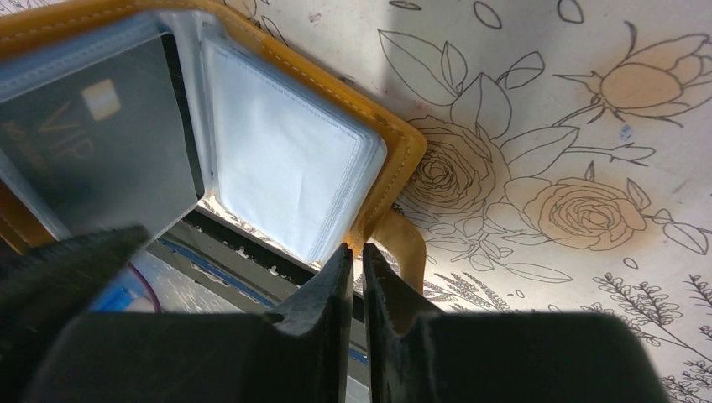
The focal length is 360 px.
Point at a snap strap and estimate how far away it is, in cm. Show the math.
Location: (407, 243)
Endpoints: (382, 217), (424, 272)
Size in the image = √((424 − 382)² + (272 − 217)²) = 69 px
Actual size ≈ 2.5 cm
Distance = focal length × actual size / size in the image = 360 × 2.5 / 69 = 13.0 cm
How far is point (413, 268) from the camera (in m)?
0.130
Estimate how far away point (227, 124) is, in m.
0.134
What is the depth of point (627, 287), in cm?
10.7
